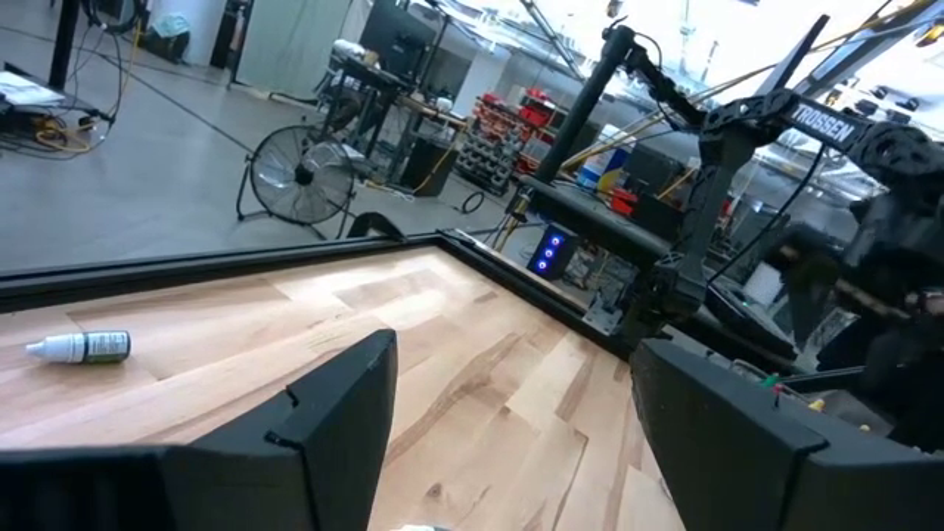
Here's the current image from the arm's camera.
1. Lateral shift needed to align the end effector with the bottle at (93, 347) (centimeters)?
About 25.1 centimetres to the left, I think.
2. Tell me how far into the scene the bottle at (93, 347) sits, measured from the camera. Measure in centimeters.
The bottle at (93, 347) sits about 29.7 centimetres away.
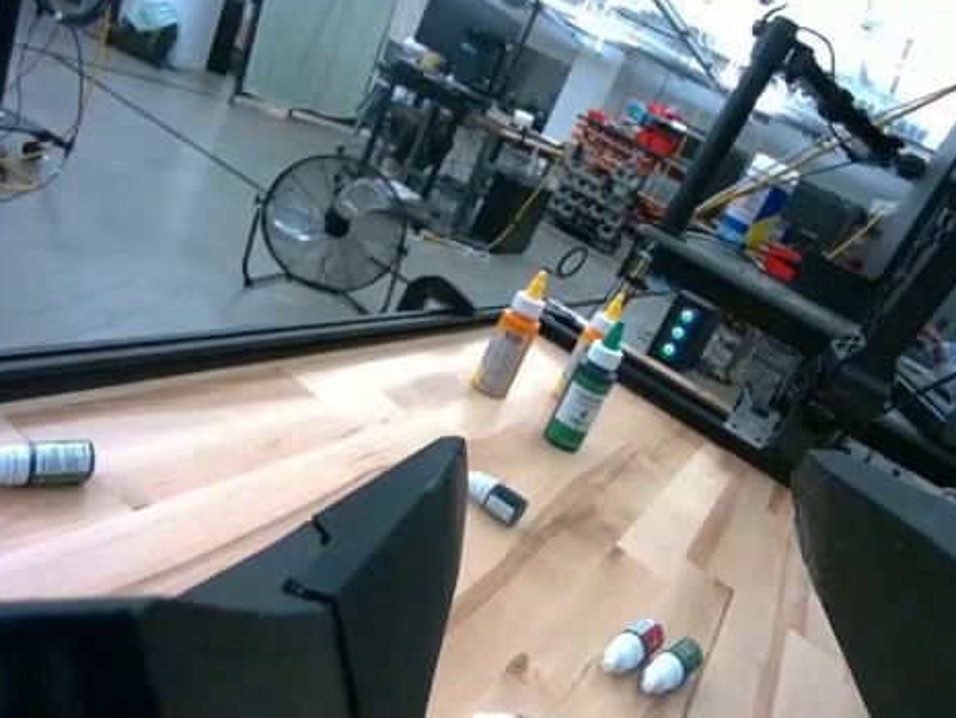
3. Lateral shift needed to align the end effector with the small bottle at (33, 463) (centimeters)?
About 25.8 centimetres to the left, I think.
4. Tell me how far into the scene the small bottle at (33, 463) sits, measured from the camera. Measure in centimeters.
The small bottle at (33, 463) sits about 30.0 centimetres away.
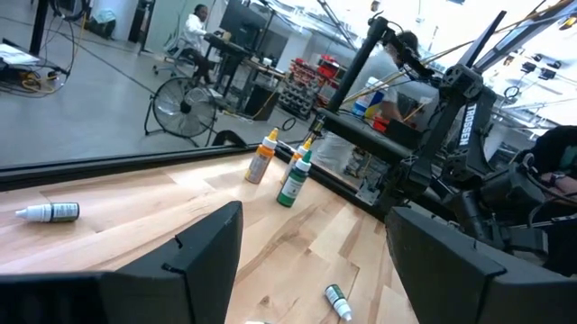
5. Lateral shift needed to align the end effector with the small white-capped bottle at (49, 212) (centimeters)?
About 26.0 centimetres to the left, I think.
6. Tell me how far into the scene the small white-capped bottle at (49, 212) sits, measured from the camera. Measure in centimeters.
The small white-capped bottle at (49, 212) sits about 29.8 centimetres away.
